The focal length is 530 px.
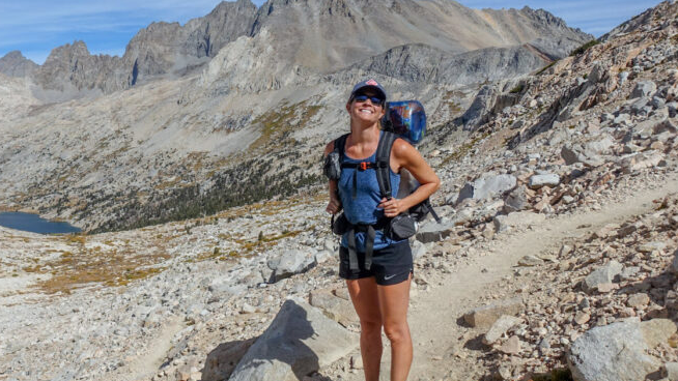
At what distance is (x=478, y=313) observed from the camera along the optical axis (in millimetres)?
8846

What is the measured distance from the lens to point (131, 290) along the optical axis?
89.4 feet

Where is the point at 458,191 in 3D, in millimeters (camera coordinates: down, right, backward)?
(33, 4295, -20180)

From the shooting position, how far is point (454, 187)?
23.8 m

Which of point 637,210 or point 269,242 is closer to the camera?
point 637,210

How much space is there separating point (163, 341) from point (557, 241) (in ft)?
34.5

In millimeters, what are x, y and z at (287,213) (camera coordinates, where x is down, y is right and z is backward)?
(2540, -5685, -56688)

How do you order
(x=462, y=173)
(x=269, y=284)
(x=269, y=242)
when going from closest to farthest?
1. (x=269, y=284)
2. (x=462, y=173)
3. (x=269, y=242)

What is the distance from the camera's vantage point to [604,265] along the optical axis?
878cm

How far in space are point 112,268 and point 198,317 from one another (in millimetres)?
34678

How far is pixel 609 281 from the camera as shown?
8.46 metres

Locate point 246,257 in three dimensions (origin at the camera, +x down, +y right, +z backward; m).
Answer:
(3.90, -5.45, -30.19)

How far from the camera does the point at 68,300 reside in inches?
1173

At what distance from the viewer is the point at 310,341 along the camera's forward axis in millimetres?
8494

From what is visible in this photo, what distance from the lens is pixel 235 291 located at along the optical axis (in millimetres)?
17974

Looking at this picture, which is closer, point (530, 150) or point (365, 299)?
point (365, 299)

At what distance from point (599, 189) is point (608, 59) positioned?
25325 mm

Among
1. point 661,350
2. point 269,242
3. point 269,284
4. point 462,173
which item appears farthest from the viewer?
point 269,242

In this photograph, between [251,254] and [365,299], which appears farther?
[251,254]

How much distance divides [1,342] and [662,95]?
91.5 ft

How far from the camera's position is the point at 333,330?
8930mm

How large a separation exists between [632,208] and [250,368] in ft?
31.4

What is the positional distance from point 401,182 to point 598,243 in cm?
593
